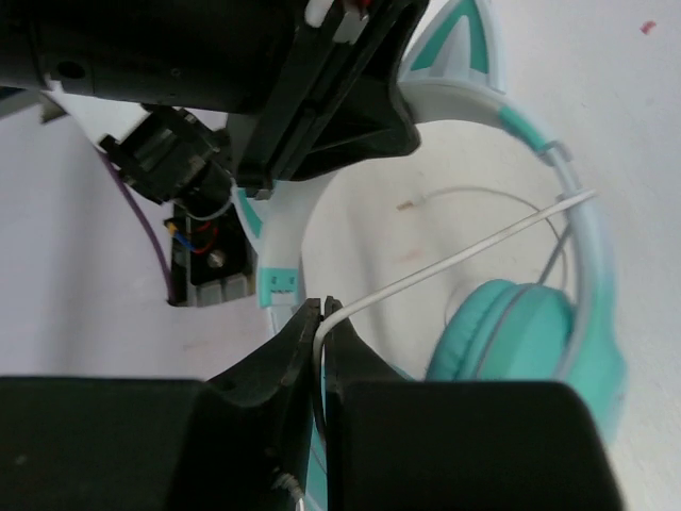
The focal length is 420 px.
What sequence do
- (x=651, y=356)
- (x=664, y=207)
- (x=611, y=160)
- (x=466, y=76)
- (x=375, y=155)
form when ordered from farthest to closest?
(x=611, y=160), (x=664, y=207), (x=651, y=356), (x=375, y=155), (x=466, y=76)

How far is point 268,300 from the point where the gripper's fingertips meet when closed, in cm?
8.8

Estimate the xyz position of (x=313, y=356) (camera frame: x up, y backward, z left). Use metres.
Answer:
(-0.021, -0.094, 0.006)

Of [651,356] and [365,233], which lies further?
[365,233]

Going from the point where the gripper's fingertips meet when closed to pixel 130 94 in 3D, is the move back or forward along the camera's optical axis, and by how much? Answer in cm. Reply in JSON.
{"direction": "back", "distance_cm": 2.5}

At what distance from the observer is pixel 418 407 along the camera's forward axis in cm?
3.1

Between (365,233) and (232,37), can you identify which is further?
(365,233)

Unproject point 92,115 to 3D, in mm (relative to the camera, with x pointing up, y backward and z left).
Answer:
(114, -321, 194)

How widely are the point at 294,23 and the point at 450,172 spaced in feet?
1.051

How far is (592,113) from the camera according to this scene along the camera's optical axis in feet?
1.258

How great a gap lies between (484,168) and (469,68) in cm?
24.5

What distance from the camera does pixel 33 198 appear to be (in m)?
0.594

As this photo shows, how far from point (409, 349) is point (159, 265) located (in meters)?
0.301

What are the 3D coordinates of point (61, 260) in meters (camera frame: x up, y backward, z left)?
(0.002, -0.531, 0.360)

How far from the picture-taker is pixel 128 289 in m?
0.478

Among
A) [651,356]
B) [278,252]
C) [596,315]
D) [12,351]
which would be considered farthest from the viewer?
[12,351]

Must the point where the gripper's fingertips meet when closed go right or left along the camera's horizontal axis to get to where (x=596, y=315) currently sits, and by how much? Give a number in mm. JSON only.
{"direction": "right", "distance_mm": 93}

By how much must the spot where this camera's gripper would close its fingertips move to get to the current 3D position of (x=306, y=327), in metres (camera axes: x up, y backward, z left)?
(-0.001, 0.039, 0.003)

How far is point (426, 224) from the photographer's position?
394 millimetres

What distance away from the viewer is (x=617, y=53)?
398 mm

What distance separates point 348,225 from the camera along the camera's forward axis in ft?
1.374

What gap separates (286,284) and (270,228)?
3.3 centimetres

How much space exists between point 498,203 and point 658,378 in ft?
0.593

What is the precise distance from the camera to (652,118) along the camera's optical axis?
1.196 ft

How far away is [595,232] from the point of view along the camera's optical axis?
5.56 inches

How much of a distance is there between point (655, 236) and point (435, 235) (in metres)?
0.174

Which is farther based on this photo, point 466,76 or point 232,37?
point 466,76
